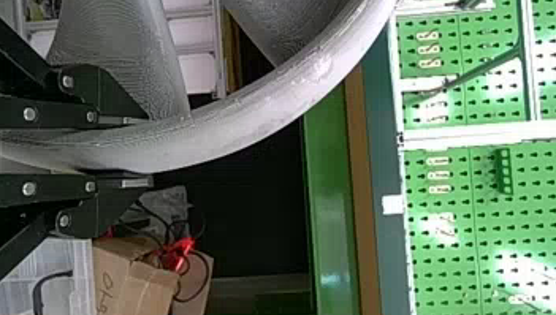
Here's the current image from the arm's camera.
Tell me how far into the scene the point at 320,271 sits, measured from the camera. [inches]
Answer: 18.7 in
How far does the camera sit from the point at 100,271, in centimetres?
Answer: 68.6 cm
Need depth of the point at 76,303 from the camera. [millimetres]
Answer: 649 mm
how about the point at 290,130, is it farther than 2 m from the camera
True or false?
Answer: false
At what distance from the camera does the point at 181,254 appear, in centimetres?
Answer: 79.0 cm
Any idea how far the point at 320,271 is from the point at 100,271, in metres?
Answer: 0.468 m
